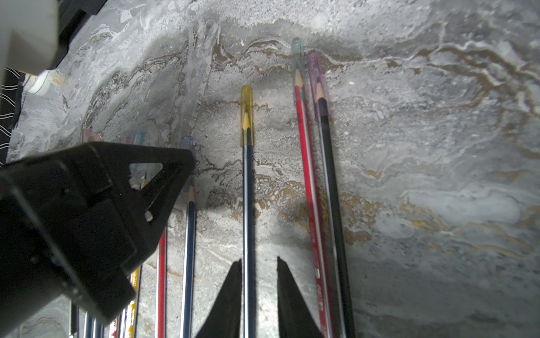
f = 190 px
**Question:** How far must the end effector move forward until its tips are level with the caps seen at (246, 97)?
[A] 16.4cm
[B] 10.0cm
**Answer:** B

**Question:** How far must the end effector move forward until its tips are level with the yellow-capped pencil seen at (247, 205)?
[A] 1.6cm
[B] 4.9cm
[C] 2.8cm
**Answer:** B

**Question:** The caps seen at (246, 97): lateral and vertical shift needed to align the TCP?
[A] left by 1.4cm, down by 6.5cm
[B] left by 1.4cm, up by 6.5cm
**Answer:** B

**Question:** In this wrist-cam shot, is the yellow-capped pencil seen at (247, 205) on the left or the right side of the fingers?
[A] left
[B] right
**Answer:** A

